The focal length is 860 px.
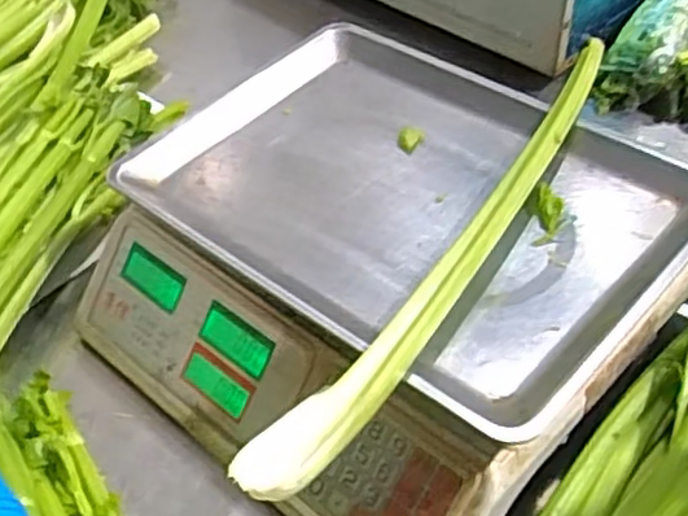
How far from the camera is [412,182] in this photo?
1.916 feet

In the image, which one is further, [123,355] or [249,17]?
[249,17]

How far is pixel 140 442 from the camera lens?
1.850 ft

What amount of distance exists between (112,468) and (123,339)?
3.59 inches

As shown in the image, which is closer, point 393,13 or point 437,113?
point 437,113

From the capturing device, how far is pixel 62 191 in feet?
2.231

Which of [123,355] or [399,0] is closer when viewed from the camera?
[123,355]

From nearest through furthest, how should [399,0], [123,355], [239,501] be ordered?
[239,501]
[123,355]
[399,0]

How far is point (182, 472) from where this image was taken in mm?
548

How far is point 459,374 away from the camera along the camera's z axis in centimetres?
46.6

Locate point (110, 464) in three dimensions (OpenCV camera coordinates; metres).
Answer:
(-0.155, 0.138, 0.562)

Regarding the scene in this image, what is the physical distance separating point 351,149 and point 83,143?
0.248m

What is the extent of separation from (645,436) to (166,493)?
301 millimetres

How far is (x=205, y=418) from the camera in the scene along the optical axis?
550mm

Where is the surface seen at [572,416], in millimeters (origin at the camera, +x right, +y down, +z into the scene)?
(127, 89, 478)

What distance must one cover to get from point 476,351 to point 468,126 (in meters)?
0.196

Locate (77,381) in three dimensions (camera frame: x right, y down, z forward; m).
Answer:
(-0.191, 0.089, 0.607)

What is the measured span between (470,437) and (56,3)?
26.77 inches

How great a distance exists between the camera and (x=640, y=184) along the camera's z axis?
1.812 feet

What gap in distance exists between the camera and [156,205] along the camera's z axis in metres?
0.564

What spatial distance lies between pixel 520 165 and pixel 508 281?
0.255 feet

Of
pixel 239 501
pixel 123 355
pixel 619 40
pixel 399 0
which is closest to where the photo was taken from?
pixel 239 501

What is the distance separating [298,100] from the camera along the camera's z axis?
65.8cm
